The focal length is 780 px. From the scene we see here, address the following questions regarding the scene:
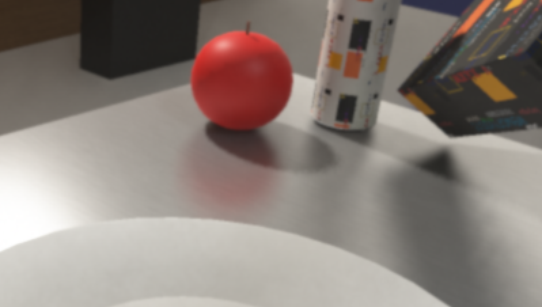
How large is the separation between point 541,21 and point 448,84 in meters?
0.099

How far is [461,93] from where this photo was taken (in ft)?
1.817

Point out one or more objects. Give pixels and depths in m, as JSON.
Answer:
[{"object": "can", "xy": [357, 38], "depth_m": 0.607}]

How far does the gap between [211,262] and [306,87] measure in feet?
1.183

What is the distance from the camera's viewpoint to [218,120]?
0.597 m

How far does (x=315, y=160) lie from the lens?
0.578m

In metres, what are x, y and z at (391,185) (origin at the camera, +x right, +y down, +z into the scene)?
(0.082, 0.023, 0.554)

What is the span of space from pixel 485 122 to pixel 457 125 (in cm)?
4.4

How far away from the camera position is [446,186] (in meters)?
0.563

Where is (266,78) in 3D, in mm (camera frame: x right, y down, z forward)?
(-4, -55, 579)

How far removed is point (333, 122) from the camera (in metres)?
0.635

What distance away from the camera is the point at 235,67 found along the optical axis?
57.5 cm

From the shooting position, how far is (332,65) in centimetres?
62.2

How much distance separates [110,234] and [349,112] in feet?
0.911

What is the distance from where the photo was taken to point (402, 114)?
697 millimetres
